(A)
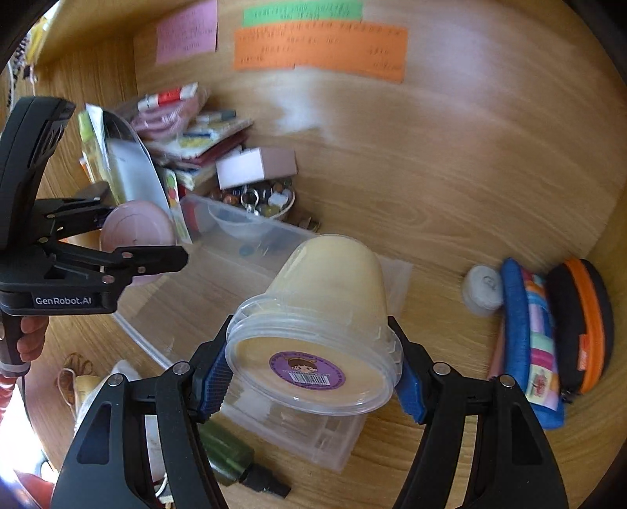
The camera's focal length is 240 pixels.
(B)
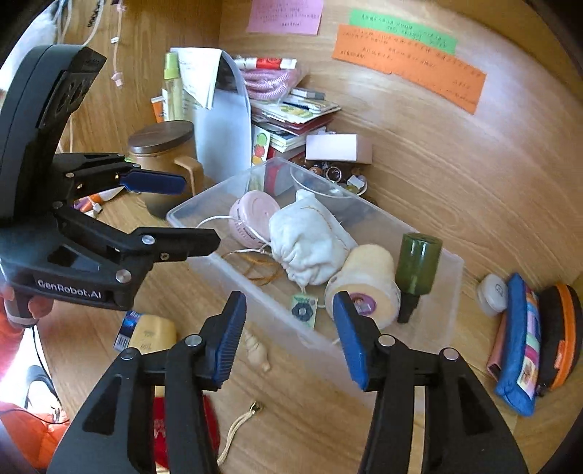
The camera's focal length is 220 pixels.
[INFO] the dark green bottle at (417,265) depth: 7.0in.
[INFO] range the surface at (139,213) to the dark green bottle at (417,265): 14.1in.
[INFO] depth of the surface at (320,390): 6.5in.
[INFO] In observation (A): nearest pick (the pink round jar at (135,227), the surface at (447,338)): The pink round jar at (135,227).
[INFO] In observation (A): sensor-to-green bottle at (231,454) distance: 4.5in.
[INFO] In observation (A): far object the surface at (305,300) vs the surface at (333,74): The surface at (333,74).
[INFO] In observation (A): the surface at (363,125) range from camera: 9.0in.
